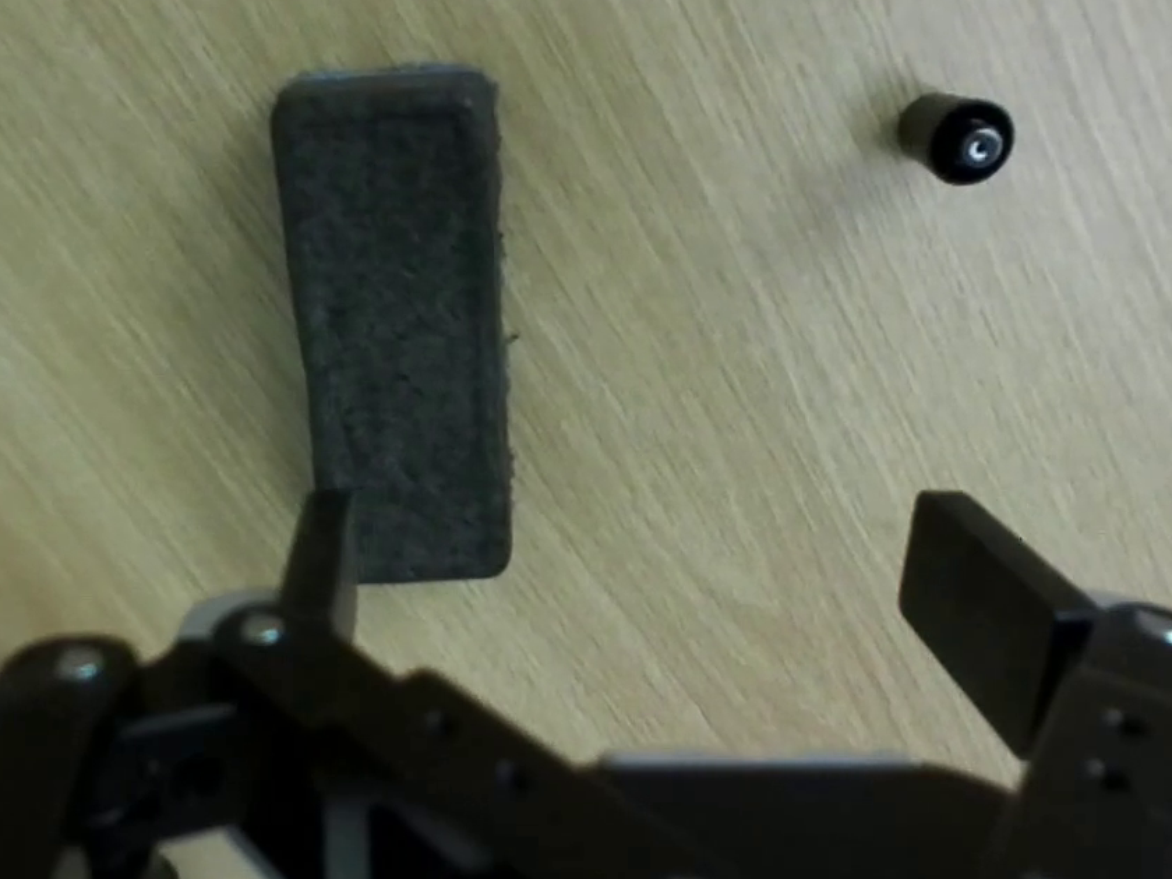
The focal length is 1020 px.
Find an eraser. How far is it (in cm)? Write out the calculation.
Pixel: (398, 314)
Edge pixels: (381, 68), (412, 582)
Size in pixels = sqrt((412 - 381)^2 + (582 - 68)^2) = 515 px
Physical size: about 12.8 cm
Depth = focal length * physical size / size in pixels = 1020 * 12.8 / 515 = 25.4 cm
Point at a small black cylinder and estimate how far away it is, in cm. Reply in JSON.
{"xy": [956, 141], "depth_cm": 21.8}
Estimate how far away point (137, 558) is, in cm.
30.8
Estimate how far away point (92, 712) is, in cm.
9.9
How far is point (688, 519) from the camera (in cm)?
29.1
